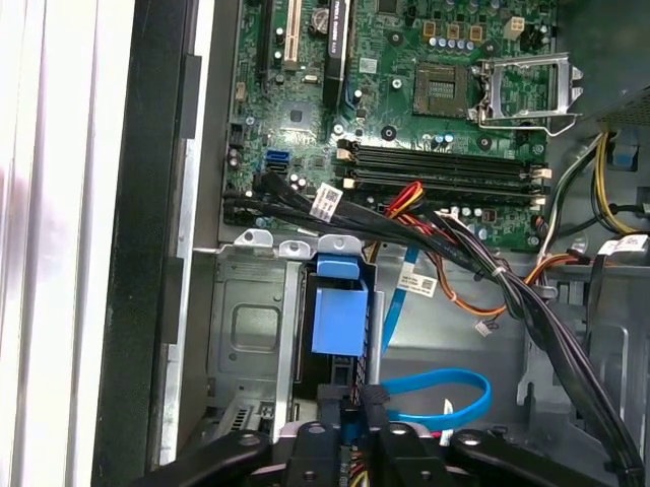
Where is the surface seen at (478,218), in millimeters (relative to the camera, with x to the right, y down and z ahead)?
(120, -22, 308)

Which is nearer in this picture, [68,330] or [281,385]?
[281,385]

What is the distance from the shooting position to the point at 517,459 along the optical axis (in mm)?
99

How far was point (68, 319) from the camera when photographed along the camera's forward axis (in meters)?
0.31

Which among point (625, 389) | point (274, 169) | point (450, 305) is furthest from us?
point (450, 305)

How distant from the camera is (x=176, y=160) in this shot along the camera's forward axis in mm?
146

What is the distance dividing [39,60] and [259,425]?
326 millimetres

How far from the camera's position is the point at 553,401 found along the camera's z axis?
26.6cm

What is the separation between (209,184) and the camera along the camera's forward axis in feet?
0.84

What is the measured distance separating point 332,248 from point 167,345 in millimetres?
72

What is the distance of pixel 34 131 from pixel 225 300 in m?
0.20

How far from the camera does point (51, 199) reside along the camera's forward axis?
0.31 meters

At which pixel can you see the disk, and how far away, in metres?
(339, 316), 0.163 metres

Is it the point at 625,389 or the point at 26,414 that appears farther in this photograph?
the point at 26,414

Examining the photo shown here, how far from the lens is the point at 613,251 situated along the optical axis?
23.6cm

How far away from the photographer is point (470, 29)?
1.014 ft

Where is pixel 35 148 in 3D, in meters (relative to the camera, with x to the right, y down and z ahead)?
(-0.226, -0.078, 0.314)

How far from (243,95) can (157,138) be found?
173 millimetres
